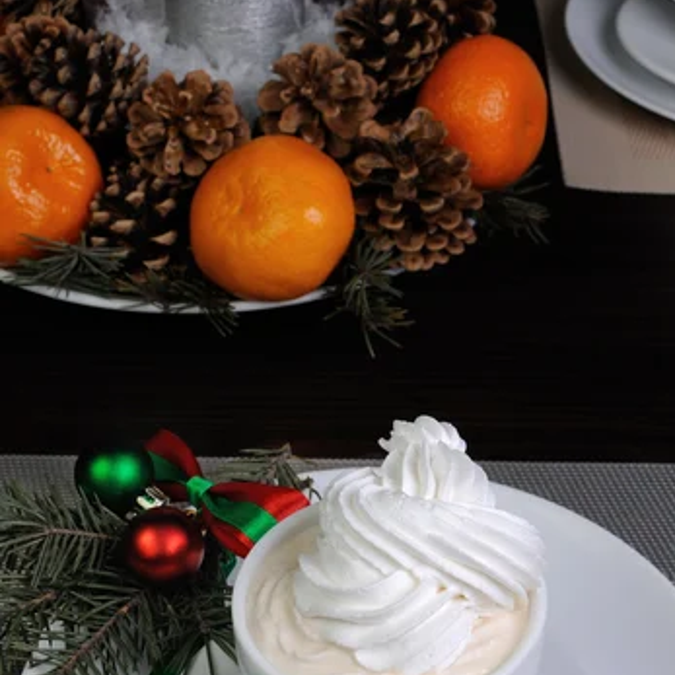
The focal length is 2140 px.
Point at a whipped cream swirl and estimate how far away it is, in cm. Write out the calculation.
Pixel: (415, 555)
Endpoints: (351, 650), (475, 463)
Size in the image = sqrt((475 - 351)^2 + (650 - 463)^2) = 224 px
Physical size: about 7.0 cm
Distance from the camera = focal length * physical size / size in the image = 2140 * 7.0 / 224 = 66.9 cm
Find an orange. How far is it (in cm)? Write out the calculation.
Pixel: (271, 218)
Endpoints: (211, 277), (333, 162)
Size in the image = sqrt((333 - 211)^2 + (277 - 162)^2) = 168 px
Physical size: about 7.6 cm
Distance from the camera = focal length * physical size / size in the image = 2140 * 7.6 / 168 = 96.8 cm
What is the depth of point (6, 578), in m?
0.766
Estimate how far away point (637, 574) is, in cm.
77.6
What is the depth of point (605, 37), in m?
1.223
